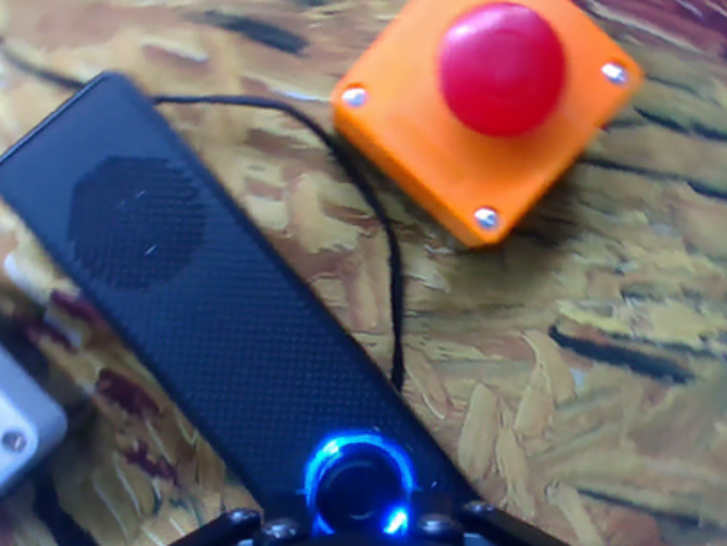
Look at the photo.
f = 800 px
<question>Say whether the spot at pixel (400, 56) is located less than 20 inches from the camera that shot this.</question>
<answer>yep</answer>
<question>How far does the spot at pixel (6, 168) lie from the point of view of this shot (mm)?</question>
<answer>262 millimeters</answer>
